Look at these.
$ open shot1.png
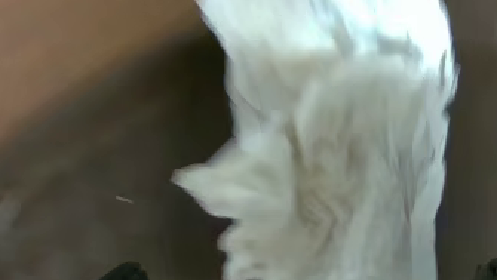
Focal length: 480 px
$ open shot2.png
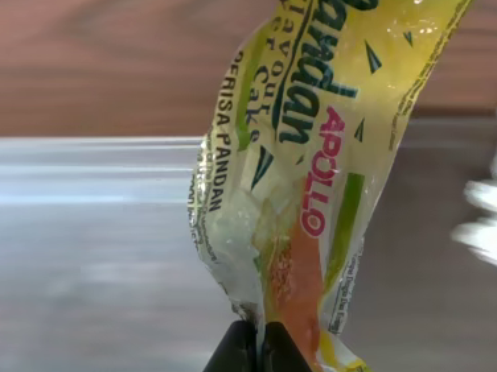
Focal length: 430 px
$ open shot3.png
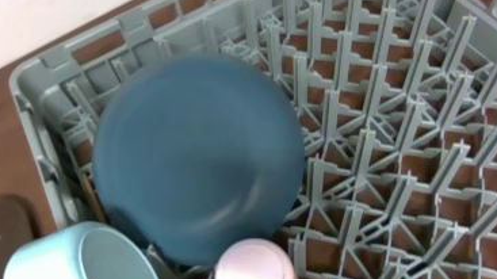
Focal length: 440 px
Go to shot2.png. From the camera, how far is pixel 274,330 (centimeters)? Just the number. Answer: 8.4
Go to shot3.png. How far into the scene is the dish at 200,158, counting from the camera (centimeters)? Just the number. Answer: 35.9
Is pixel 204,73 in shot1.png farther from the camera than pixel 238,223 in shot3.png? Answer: No
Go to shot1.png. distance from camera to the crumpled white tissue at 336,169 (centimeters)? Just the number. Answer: 12.6
